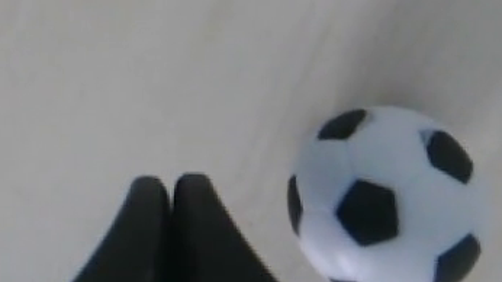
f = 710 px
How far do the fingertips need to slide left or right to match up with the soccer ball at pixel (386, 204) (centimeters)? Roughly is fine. right 3 cm
